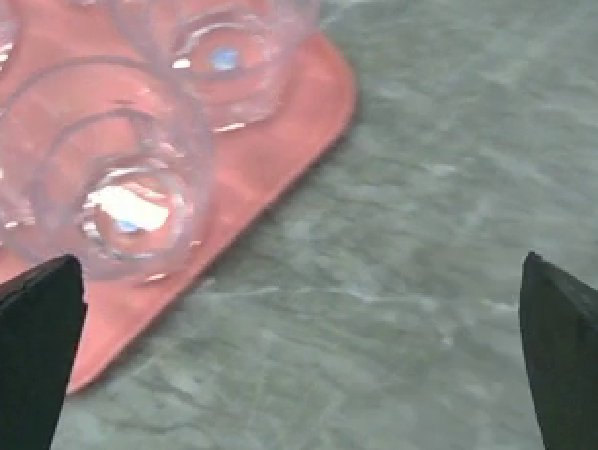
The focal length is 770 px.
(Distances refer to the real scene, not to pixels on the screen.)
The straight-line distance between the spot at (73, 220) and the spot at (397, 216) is 15.4 cm.
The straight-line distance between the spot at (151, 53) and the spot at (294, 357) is 16.3 cm.
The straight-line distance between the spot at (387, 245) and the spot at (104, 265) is 13.3 cm.
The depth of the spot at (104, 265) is 35.8 cm.
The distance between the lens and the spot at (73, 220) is 36.2 cm.
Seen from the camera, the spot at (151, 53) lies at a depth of 38.0 cm.
